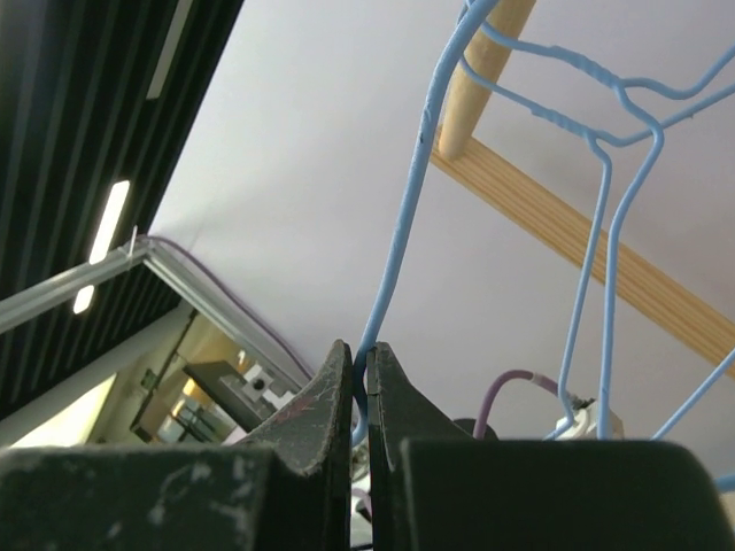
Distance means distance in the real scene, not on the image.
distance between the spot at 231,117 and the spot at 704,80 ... 63 cm.
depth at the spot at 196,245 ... 93 cm.
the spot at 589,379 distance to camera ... 71 cm.
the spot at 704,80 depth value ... 51 cm.
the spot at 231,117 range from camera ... 79 cm.
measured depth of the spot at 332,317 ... 86 cm.
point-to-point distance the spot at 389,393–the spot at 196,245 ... 90 cm.
